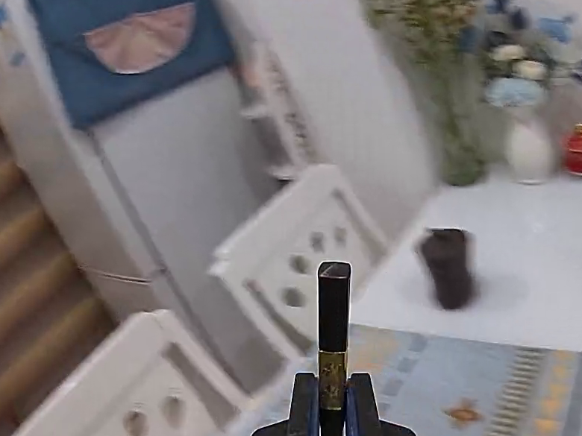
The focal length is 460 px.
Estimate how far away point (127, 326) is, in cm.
59.9
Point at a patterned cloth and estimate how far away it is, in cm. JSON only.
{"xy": [532, 411], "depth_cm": 45.4}
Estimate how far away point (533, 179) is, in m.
0.873
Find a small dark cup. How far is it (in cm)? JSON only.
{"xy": [445, 249], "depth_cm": 61.6}
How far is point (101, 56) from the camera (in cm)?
91.8
